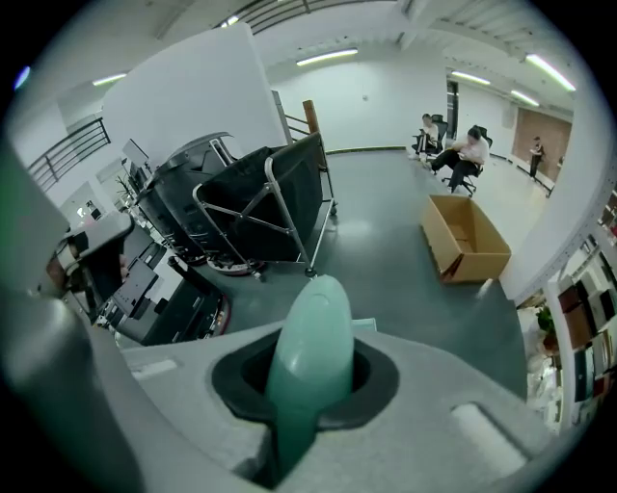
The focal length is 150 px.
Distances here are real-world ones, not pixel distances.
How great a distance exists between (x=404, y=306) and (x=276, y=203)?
87.6 cm

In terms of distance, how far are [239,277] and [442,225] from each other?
5.189 feet

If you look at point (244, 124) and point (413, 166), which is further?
point (413, 166)

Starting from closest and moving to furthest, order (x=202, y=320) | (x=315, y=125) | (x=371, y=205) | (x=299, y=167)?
(x=299, y=167)
(x=202, y=320)
(x=371, y=205)
(x=315, y=125)

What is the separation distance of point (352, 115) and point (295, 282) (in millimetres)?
3788

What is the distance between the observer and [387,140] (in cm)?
276.4

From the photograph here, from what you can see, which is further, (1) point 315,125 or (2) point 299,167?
(1) point 315,125

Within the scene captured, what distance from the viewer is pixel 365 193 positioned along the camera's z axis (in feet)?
5.53

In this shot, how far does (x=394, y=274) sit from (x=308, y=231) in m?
0.64

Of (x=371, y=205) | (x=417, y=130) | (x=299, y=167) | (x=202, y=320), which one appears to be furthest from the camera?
(x=417, y=130)

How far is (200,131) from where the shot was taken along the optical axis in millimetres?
992

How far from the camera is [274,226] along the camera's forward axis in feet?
2.16

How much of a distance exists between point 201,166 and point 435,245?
156.7 cm

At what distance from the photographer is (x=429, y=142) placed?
194.7 cm

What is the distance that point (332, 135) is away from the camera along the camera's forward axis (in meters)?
3.05

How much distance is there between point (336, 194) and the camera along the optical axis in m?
1.82

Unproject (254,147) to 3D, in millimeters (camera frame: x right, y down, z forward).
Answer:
(-489, -898, 1117)

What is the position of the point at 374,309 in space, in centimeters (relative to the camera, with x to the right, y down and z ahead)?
(37.8, 36.2, 76.6)

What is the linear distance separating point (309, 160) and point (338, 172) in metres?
1.77

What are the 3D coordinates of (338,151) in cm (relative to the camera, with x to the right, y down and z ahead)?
(76.1, -246.8, 331.5)

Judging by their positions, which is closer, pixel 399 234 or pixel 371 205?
pixel 399 234

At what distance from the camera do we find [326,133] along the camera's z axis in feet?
10.00

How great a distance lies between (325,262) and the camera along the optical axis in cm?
109.6
